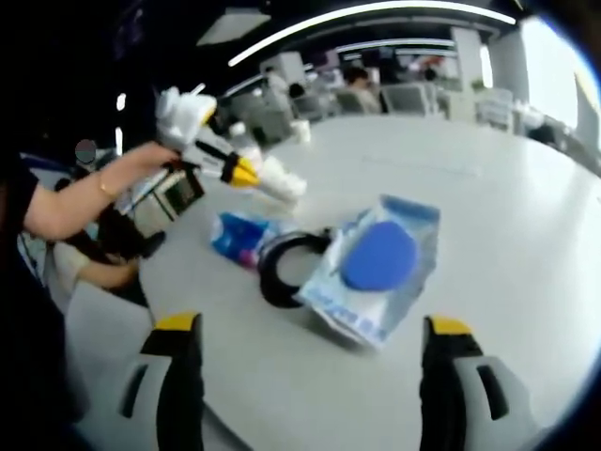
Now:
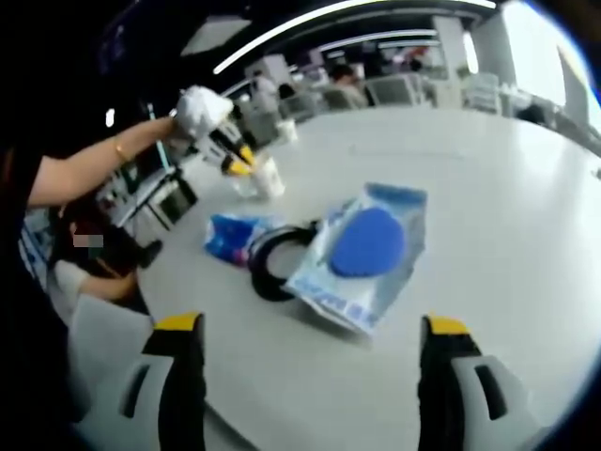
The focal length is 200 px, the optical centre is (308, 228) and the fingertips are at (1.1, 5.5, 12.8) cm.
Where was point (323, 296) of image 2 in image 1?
[335, 309]
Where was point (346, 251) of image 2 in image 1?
[359, 263]
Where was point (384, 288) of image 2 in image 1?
[395, 304]
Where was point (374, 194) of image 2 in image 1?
[389, 207]
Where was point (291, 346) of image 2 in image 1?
[298, 355]
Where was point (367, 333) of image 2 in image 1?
[377, 347]
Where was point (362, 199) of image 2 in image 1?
[377, 211]
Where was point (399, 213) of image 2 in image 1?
[413, 229]
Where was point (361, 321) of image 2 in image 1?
[371, 336]
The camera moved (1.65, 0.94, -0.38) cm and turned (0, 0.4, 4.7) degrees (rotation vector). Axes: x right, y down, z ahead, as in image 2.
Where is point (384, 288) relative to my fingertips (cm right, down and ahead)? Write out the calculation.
Same point in image 1: (395, 304)
Lens distortion: too large to triangulate
Depth ≈ 18.5 cm
Right of the camera ≈ 7.6 cm
Down from the camera ≈ 6.1 cm
Offset = (right, down, depth) - fingertips = (7.6, 6.1, 18.5) - (1.1, 5.5, 12.8) = (6.5, 0.6, 5.7) cm
Would closing now pinch that exact spot? no
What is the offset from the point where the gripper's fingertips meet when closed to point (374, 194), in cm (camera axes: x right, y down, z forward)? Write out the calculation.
Same point in image 1: (389, 207)
Lens distortion: too large to triangulate
Depth ≈ 28.8 cm
Right of the camera ≈ 9.9 cm
Down from the camera ≈ -5.3 cm
Offset = (right, down, depth) - fingertips = (9.9, -5.3, 28.8) - (1.1, 5.5, 12.8) = (8.8, -10.8, 16.0) cm
Would closing now pinch that exact spot? no
